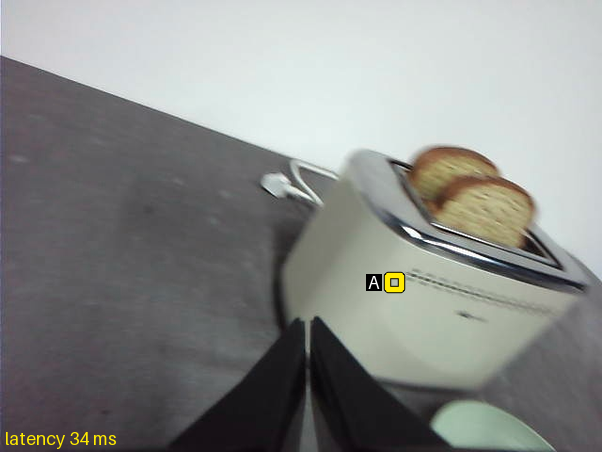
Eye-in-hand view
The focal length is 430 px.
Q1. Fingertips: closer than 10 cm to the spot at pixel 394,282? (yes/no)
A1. No.

